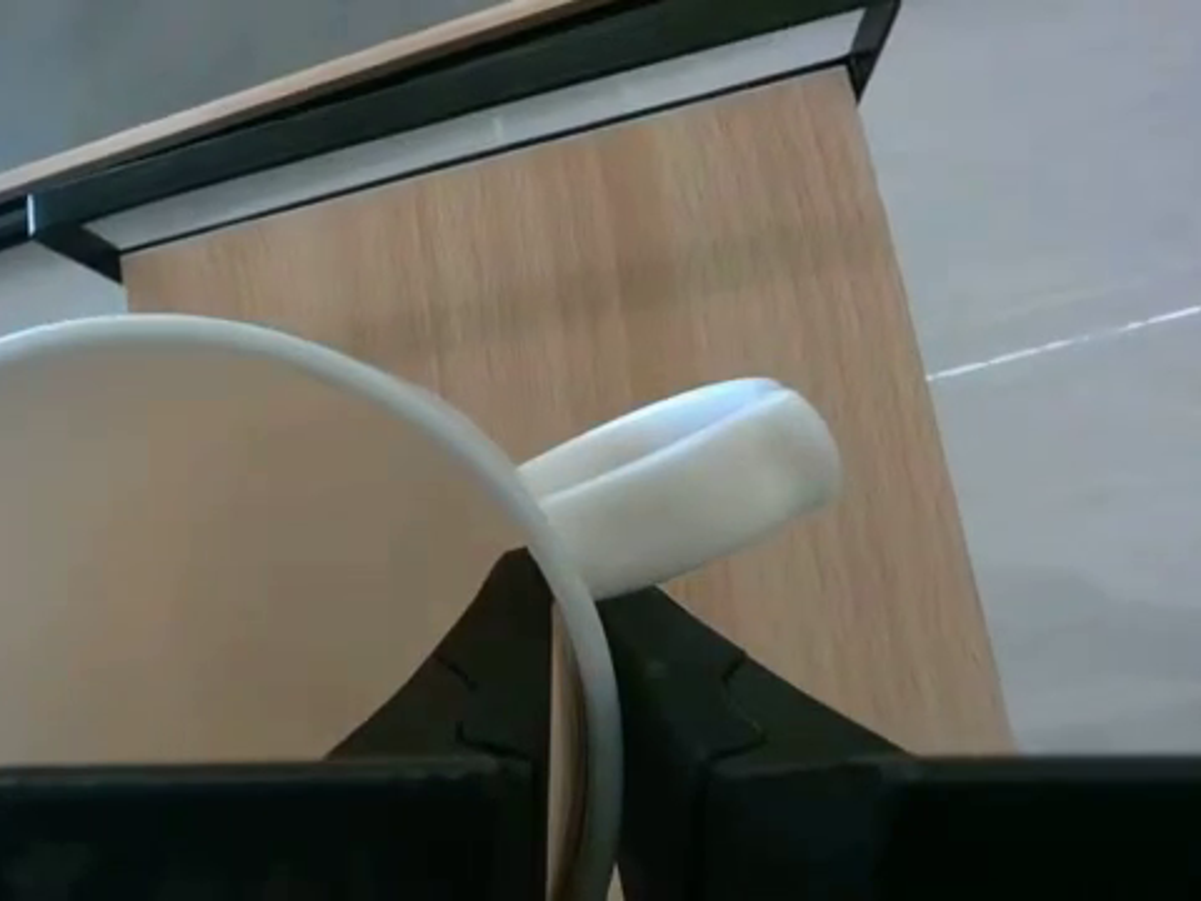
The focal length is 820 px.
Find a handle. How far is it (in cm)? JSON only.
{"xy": [684, 479], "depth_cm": 9.8}
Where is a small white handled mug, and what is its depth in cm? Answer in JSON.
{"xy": [148, 521], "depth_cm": 12.1}
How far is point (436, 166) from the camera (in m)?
0.207
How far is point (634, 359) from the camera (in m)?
0.193
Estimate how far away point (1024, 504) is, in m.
0.309
